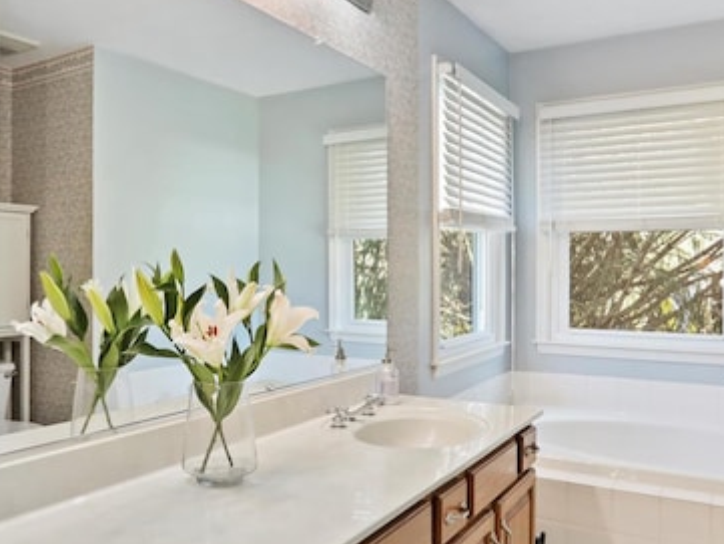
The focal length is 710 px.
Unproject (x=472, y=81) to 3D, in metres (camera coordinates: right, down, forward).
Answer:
(0.49, -0.87, 3.32)

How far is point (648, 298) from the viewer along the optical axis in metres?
3.88

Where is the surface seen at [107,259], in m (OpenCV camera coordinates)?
(-0.53, -0.03, 1.43)

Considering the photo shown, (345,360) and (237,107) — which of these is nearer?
(237,107)

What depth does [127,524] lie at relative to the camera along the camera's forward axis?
1.17 metres

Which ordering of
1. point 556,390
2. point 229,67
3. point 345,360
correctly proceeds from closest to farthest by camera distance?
point 229,67 → point 345,360 → point 556,390

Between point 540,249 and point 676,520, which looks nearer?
point 676,520

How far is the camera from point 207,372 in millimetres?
1422

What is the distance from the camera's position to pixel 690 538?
265 centimetres

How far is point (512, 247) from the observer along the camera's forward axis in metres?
4.00

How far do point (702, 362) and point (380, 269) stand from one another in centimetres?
197

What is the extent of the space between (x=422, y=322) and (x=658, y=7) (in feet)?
5.90

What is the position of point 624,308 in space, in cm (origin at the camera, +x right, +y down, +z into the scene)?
(133, 18, 393)

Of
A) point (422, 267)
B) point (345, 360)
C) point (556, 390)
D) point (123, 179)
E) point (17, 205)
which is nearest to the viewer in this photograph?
point (17, 205)

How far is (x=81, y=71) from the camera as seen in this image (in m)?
1.37

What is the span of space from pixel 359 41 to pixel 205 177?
997mm

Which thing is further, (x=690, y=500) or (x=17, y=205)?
(x=690, y=500)

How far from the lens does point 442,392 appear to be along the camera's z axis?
3.13 meters

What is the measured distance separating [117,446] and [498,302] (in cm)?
274

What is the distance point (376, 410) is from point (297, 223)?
2.13 feet

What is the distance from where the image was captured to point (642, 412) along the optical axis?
148 inches

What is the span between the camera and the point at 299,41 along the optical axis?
2.14m

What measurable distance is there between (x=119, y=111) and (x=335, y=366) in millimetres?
1138
